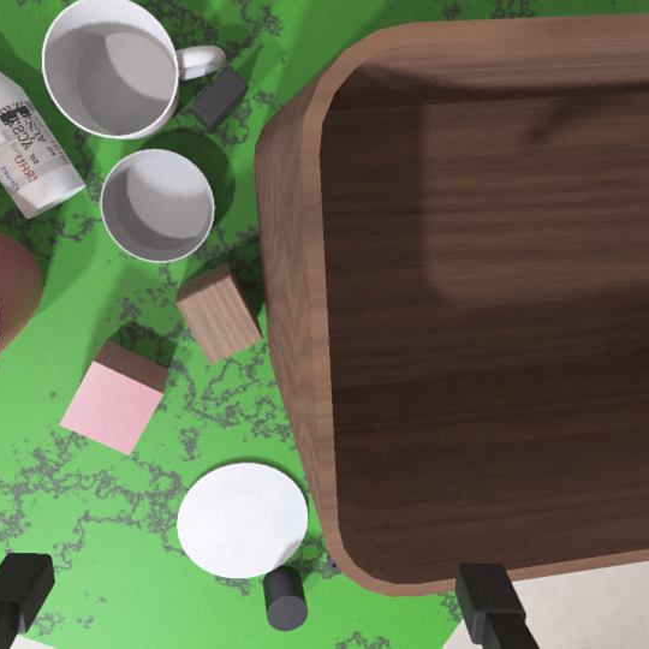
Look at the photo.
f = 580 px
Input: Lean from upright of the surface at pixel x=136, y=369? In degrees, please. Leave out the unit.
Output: 0
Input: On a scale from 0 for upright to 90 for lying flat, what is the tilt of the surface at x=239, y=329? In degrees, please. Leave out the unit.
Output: 90
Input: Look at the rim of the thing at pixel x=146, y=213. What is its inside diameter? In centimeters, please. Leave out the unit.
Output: 6.8
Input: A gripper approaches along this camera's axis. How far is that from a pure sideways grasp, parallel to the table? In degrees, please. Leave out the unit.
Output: 72
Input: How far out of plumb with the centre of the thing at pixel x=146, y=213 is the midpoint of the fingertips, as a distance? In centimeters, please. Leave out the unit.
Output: 8.2
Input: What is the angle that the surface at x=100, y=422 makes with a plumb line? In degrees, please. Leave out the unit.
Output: 90
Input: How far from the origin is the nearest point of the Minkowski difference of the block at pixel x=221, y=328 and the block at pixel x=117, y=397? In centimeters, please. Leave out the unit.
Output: 3.8
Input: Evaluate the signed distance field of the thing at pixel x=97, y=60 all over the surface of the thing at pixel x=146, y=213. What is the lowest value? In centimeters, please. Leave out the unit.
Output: 0.8
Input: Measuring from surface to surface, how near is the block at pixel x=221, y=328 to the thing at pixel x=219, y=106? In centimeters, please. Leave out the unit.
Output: 8.7
